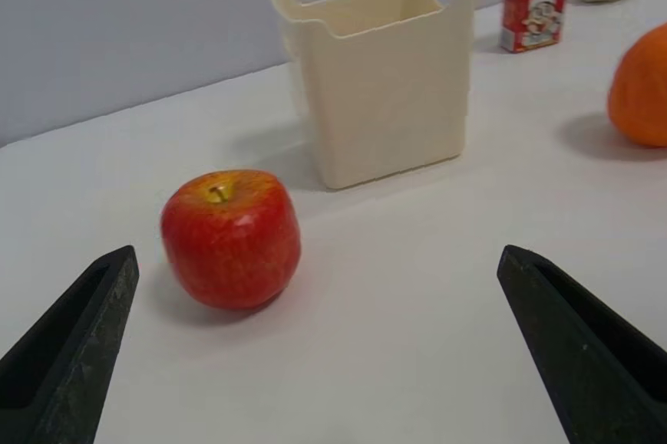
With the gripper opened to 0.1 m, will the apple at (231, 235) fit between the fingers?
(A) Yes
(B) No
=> A
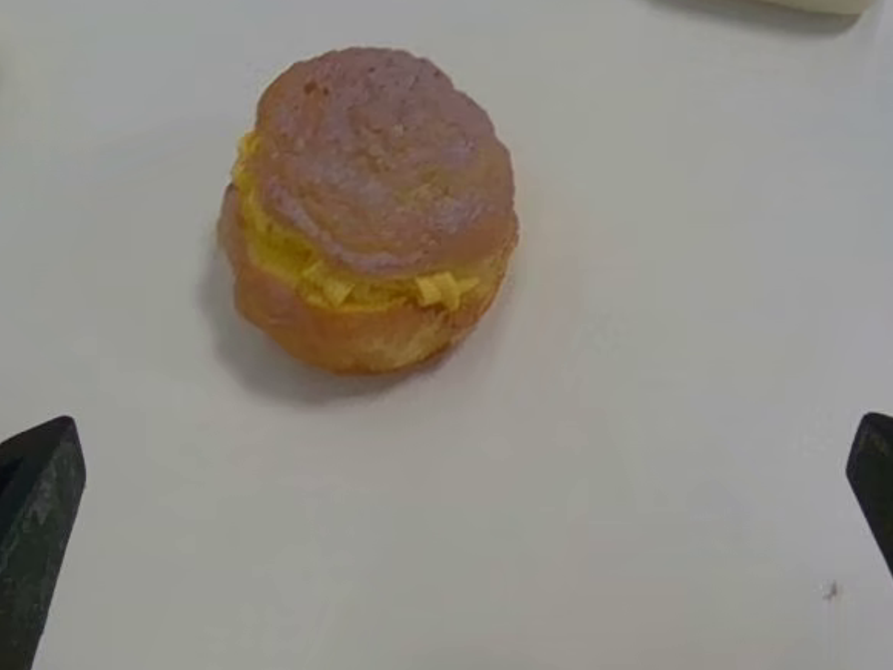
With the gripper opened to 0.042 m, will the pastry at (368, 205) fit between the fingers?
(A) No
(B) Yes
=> A
